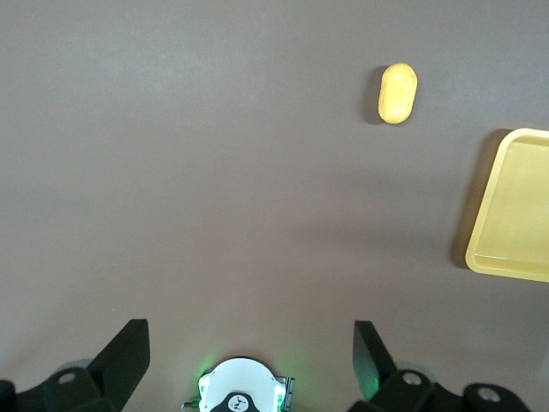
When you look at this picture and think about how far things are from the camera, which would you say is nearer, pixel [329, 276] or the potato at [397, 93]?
potato at [397, 93]
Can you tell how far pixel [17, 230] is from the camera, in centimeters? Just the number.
67.2
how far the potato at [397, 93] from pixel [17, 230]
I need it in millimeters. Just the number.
738
